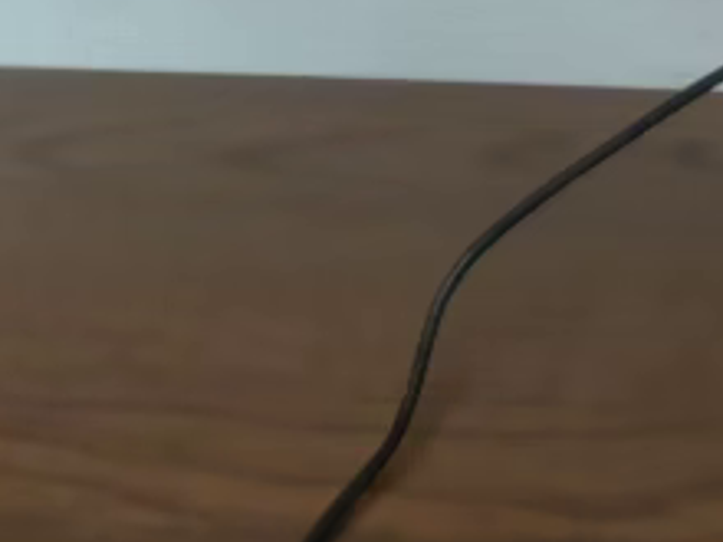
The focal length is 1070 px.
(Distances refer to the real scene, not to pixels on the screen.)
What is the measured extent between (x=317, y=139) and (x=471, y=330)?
7.17 inches

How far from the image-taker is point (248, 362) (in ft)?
1.310

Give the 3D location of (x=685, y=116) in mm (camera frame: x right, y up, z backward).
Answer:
(177, 84, -574)

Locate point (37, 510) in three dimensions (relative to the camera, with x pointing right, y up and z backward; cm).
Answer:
(-10.1, -7.5, -33.8)

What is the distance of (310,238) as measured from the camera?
0.473 m

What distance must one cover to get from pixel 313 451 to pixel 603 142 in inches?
10.58

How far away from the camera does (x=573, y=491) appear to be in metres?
0.339

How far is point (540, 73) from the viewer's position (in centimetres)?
60.9

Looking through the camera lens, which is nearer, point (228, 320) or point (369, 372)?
point (369, 372)

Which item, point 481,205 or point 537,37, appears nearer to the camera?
point 481,205

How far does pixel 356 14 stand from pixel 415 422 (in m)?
0.306

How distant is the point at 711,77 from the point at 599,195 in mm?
144

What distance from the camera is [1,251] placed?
469 millimetres

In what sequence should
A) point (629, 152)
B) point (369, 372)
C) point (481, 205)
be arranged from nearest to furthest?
point (369, 372) → point (481, 205) → point (629, 152)

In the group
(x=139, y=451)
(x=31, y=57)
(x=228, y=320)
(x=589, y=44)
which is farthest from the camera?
(x=31, y=57)

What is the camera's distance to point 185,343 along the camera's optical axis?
1.346 feet

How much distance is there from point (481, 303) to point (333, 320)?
2.35 inches

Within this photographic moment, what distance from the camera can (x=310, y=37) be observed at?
612 mm

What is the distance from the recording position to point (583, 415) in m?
0.370

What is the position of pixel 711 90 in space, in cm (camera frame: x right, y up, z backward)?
(20.2, 10.4, -60.4)

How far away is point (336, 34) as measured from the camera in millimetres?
610

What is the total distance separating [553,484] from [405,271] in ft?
0.443

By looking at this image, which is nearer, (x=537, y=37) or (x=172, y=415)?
(x=172, y=415)
